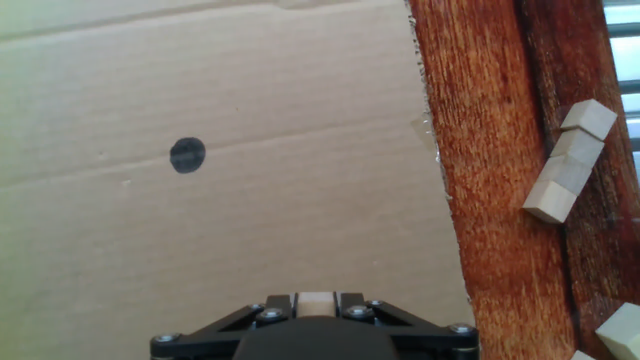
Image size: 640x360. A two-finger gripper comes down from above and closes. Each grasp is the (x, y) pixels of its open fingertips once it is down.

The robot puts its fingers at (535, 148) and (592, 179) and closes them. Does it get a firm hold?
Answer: Yes

